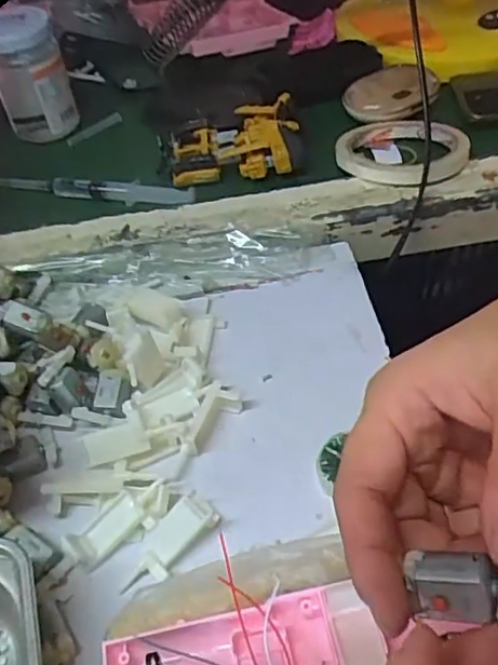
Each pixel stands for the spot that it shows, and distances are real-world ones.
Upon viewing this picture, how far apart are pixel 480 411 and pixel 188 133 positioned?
1.241ft

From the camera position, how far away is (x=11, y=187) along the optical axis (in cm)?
51.4

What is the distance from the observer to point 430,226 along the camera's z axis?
455mm

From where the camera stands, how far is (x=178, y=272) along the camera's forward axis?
0.431 meters

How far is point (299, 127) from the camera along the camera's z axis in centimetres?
49.4

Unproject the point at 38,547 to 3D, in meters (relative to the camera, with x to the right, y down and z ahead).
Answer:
(-0.102, 0.105, 0.296)

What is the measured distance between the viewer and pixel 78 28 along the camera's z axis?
2.191ft

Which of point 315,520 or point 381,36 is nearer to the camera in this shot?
point 315,520

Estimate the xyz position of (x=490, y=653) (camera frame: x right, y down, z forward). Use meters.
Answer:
(0.068, 0.091, 0.172)

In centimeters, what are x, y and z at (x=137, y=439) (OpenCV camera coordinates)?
(-6.0, 5.8, 32.8)

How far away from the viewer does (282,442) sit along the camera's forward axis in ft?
1.124

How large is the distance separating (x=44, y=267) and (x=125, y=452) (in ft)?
0.556

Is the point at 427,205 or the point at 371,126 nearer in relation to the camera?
the point at 427,205

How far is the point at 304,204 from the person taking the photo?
452 mm

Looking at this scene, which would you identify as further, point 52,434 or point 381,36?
point 381,36

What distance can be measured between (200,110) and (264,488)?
1.183ft

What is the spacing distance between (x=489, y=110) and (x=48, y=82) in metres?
0.375

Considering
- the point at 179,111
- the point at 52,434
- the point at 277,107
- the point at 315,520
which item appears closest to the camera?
the point at 315,520

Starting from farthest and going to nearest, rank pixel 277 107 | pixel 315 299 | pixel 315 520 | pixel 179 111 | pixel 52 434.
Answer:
pixel 179 111
pixel 277 107
pixel 315 299
pixel 52 434
pixel 315 520

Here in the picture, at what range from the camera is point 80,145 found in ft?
1.849

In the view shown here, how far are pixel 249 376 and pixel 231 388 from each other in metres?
0.013

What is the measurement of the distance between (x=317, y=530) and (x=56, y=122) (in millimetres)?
424

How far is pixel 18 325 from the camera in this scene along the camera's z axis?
1.235ft
